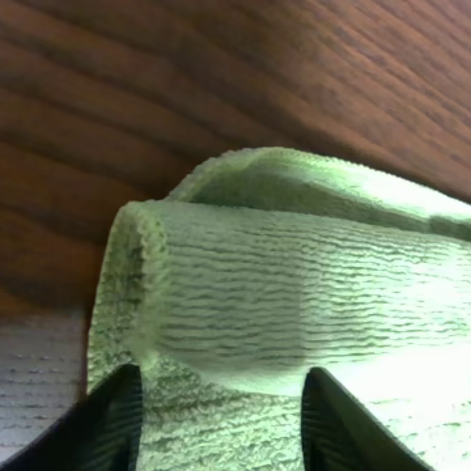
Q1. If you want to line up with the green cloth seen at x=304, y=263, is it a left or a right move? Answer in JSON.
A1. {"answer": "right"}

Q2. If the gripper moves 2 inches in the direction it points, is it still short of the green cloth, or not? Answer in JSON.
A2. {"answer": false}

